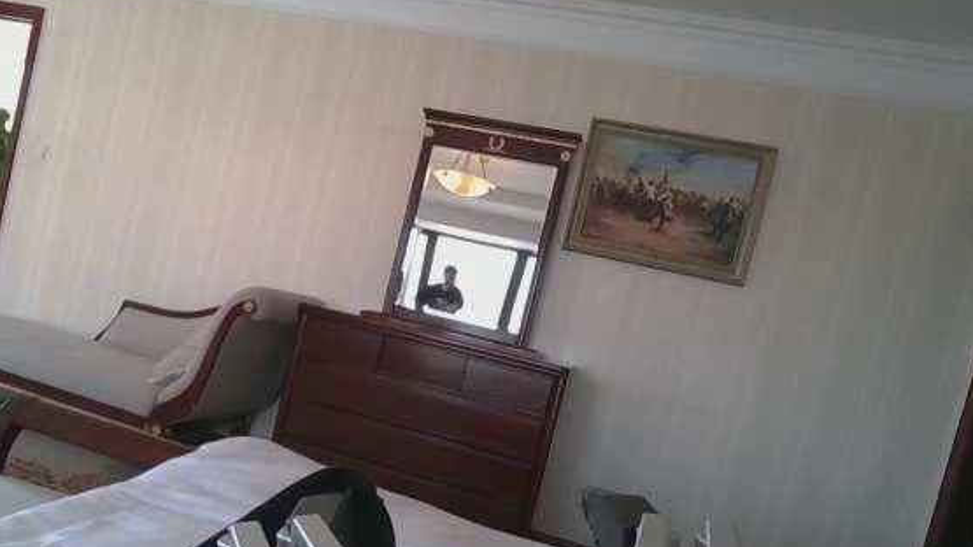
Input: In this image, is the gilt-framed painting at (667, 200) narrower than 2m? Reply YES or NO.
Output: YES
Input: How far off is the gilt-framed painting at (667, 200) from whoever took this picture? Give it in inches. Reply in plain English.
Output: Seen from the camera, the gilt-framed painting at (667, 200) lies at a depth of 121in.
